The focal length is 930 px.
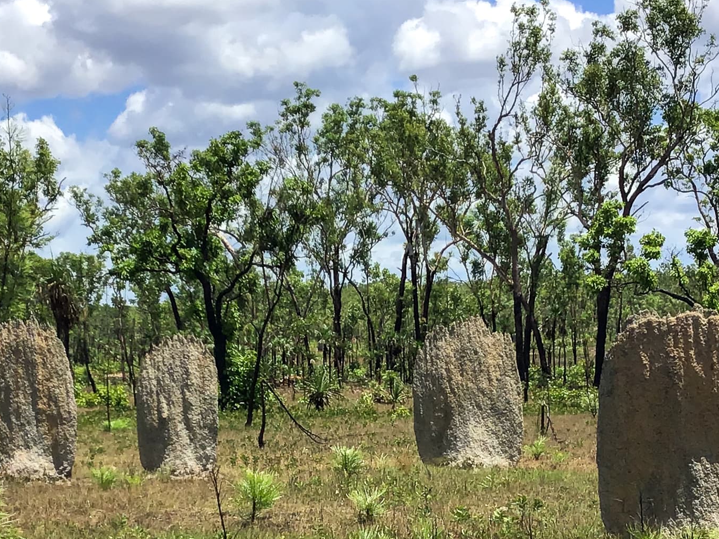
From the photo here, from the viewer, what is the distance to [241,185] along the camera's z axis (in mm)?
28267

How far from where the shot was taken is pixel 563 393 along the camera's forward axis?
31.0 metres

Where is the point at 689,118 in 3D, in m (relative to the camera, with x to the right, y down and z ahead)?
(10.85, -4.99, 31.13)

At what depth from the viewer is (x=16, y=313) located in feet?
122

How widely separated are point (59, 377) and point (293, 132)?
29.2 metres

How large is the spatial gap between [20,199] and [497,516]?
26.5m

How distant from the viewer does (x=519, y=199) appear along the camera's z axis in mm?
36806

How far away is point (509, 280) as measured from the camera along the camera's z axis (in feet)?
122

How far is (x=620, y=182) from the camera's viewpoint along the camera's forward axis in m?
32.1

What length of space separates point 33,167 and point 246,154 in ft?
32.2

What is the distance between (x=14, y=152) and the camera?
105ft

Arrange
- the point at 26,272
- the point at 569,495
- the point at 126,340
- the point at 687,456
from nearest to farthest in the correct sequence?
the point at 687,456, the point at 569,495, the point at 26,272, the point at 126,340

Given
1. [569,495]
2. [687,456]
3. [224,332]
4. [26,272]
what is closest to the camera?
[687,456]

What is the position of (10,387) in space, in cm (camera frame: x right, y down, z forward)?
(-558, 188, 1456)

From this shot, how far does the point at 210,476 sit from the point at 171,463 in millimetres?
2073

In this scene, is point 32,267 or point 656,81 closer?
point 656,81

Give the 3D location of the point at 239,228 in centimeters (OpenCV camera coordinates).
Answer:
(-527, -179, 4037)

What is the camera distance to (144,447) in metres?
15.1

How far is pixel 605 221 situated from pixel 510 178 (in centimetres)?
673

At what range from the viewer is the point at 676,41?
30.0 meters

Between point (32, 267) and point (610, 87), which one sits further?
point (32, 267)

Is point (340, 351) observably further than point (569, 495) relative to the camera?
Yes

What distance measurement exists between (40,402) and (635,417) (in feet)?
31.0
